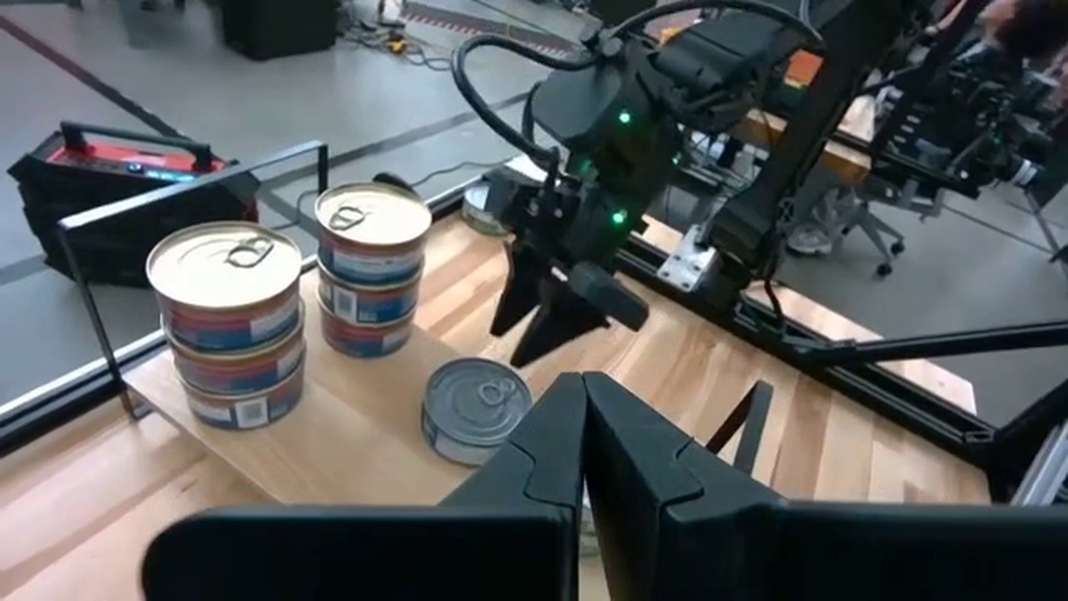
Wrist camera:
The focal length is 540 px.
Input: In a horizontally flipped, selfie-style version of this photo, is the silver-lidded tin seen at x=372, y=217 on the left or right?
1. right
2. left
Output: 1
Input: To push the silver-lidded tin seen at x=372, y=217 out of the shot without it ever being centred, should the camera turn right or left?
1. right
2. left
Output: 1
